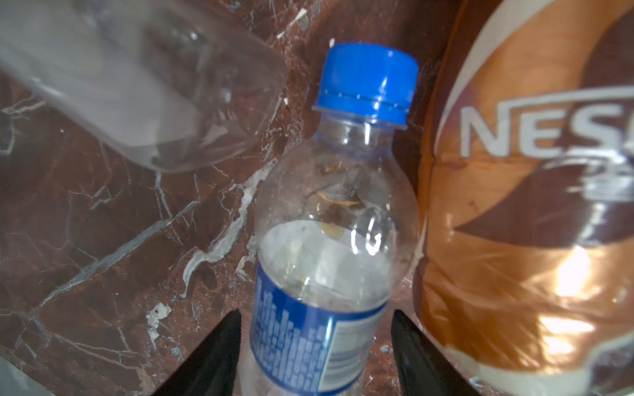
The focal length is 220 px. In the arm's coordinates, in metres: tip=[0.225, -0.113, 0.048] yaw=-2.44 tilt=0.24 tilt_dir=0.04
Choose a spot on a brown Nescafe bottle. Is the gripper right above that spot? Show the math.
Brown Nescafe bottle: pixel (532, 205)
Where the gripper would land: (313, 325)
Error right in the picture ≈ 0.055 m
Error up in the picture ≈ 0.060 m
Picture right, in the arm's axes = (cos(yaw), sin(yaw)) = (cos(-2.44), sin(-2.44)) = (-0.764, -0.645)
Picture up, in the arm's axes = (-sin(yaw), cos(yaw)) = (0.645, -0.764)
Move = error right × picture right + error up × picture up = 0.055 × (-0.764, -0.645) + 0.060 × (0.645, -0.764) = (-0.003, -0.081) m
Goal = tip + move = (0.225, -0.113) + (-0.003, -0.081) = (0.222, -0.194) m
Length of the move = √((-0.003)² + (-0.081)²) = 0.081 m
Lined up (within 0.02 m)? 0.081 ≥ 0.02, so no
